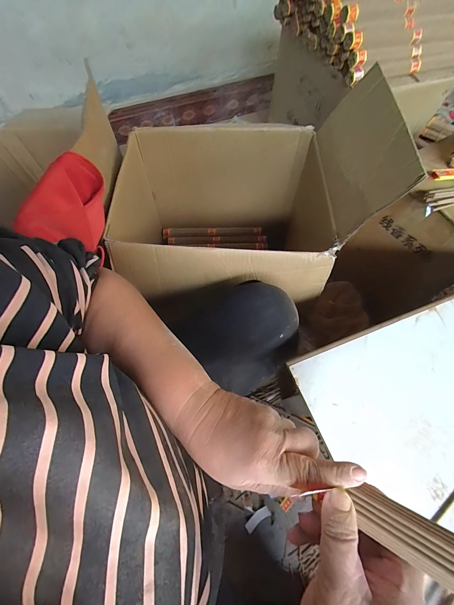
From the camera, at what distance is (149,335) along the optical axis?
26.3 cm

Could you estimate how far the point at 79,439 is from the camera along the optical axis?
0.474 ft

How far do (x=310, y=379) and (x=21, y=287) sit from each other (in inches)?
13.15

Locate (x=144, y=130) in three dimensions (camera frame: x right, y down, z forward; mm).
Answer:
(-187, -391, 623)

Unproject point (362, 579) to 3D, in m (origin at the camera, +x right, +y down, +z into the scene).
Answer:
(0.081, 0.166, 0.164)

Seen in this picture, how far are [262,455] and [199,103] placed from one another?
133.3 centimetres

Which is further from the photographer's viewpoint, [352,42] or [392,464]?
[352,42]

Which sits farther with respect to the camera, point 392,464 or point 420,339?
point 420,339

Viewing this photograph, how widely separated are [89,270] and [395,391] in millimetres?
406

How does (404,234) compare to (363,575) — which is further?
(404,234)

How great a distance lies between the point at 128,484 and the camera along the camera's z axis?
155 mm

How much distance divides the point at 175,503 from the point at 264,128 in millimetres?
692

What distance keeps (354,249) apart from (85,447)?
80.5 cm

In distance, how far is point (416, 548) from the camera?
0.164 m

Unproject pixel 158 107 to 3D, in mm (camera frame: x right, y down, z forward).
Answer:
(-277, -784, 1103)

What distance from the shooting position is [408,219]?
0.616 m

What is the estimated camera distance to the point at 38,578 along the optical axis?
0.411 ft

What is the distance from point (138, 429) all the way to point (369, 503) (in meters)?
0.164

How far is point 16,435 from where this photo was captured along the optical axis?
0.127m

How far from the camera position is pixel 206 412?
22.5 cm

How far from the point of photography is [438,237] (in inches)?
23.09

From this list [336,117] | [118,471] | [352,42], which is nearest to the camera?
[118,471]

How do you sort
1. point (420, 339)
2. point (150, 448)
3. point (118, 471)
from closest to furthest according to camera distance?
point (118, 471)
point (150, 448)
point (420, 339)
